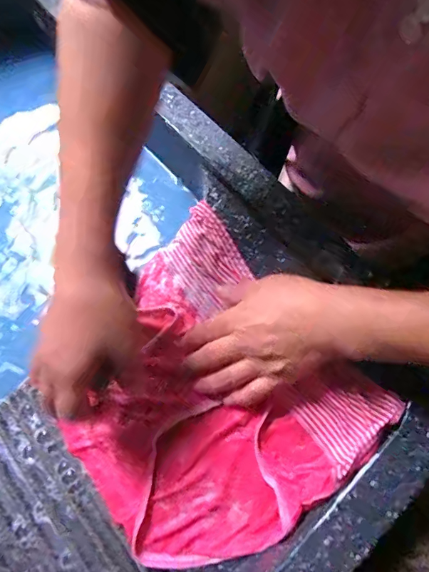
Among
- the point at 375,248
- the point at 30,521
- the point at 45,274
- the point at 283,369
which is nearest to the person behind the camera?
the point at 283,369

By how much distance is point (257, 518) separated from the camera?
13.69 inches

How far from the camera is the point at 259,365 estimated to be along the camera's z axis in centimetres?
32.4

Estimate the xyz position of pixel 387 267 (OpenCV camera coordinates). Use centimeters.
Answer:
(15.0, -1.6, 34.5)

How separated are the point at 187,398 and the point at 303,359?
120 millimetres

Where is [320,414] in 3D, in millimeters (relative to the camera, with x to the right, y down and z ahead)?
(91, 109, 350)

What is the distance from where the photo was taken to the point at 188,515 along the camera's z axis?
36.3cm

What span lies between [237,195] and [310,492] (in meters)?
0.268

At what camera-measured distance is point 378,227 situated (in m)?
0.353

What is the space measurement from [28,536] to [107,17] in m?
0.427

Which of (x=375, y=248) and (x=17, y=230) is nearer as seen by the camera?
(x=375, y=248)

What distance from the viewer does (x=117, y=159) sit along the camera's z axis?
278 mm

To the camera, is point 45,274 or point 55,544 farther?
point 45,274

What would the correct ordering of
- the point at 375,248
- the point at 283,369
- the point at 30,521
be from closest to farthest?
the point at 283,369 → the point at 375,248 → the point at 30,521

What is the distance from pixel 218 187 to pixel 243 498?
287 millimetres

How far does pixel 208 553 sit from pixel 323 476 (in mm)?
120

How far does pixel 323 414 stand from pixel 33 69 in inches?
24.00

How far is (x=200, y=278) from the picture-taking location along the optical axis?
15.60 inches

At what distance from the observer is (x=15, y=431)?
407mm

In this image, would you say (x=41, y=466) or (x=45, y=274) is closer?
(x=41, y=466)

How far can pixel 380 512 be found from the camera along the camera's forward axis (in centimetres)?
30.7

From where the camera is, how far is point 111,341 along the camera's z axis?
282 millimetres

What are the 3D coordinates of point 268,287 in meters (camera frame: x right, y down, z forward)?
(0.045, 0.001, 0.336)
